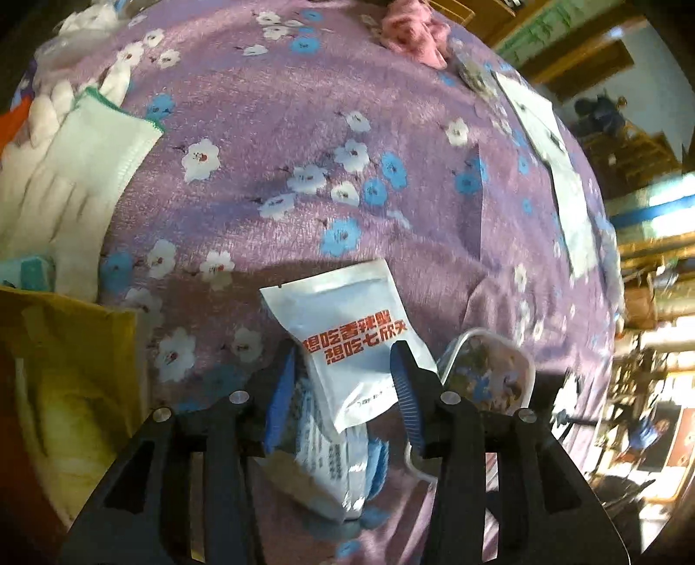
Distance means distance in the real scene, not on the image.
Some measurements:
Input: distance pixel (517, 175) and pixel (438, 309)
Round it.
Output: I get 0.19 m.
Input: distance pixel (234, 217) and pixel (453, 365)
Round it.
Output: I get 0.14 m.
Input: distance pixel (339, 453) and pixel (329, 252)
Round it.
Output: I get 0.10 m.
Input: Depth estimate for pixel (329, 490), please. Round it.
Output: Maybe 0.09 m.
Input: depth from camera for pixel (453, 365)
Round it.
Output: 0.14 m or so.
